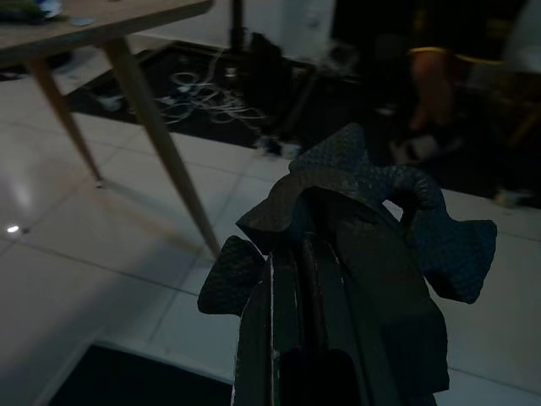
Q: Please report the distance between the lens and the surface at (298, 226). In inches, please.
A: I'd say 4 in.
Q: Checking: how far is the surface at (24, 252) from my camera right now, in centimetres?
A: I'd estimate 109 cm.
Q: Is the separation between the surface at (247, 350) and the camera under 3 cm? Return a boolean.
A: false
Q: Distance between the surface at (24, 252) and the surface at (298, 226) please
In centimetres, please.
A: About 127 cm.
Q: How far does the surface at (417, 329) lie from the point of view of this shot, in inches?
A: I'd estimate 4 in.
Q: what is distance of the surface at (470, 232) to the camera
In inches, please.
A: It's 5 in away.
